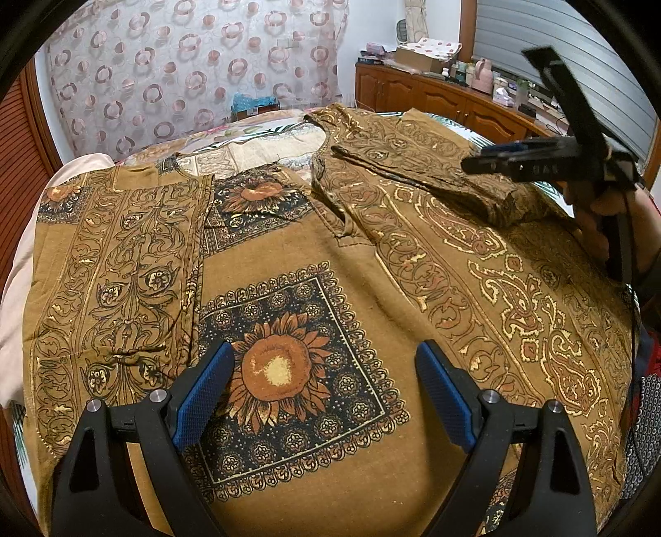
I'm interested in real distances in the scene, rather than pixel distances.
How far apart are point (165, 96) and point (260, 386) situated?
1979mm

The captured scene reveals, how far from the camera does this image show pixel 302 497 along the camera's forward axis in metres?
0.08

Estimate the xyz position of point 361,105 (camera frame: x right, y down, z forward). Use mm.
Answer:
(305, -1443, 1772)

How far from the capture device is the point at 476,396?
70 mm

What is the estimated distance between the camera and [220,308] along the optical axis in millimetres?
131

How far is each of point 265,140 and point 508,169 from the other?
9.61 inches

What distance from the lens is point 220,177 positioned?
20.8 cm

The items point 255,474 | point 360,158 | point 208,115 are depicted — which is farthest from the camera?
point 208,115

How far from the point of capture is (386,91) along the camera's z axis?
1452mm

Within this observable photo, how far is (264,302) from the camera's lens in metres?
0.13

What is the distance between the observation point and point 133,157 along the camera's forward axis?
86.0 centimetres

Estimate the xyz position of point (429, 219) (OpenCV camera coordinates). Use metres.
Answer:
(0.076, -0.044, 0.174)

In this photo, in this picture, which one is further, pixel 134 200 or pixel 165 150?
pixel 165 150

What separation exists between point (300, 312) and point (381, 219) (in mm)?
85

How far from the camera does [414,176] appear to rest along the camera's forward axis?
20.3cm

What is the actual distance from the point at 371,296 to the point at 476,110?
145.2 cm

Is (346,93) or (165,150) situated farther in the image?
(346,93)
